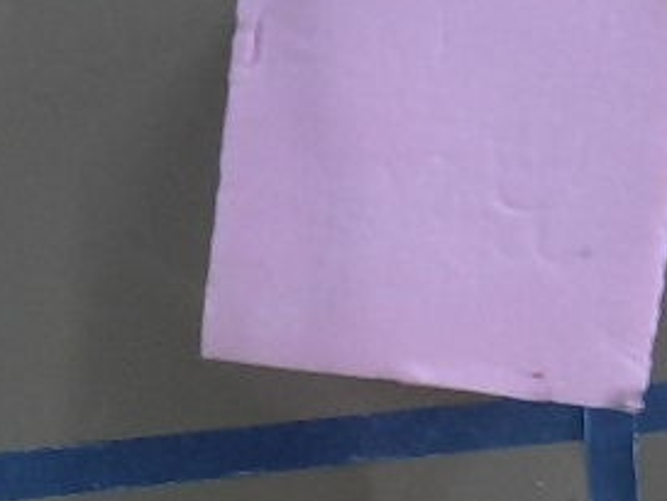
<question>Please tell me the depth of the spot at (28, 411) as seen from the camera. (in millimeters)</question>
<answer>211 mm</answer>
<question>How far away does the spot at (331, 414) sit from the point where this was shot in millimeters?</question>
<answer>214 mm</answer>
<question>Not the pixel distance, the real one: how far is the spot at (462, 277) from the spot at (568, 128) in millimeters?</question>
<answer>24 mm</answer>
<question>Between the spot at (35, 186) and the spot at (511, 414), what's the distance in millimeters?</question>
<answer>98 mm</answer>
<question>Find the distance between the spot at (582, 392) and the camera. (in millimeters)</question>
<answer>155 mm</answer>
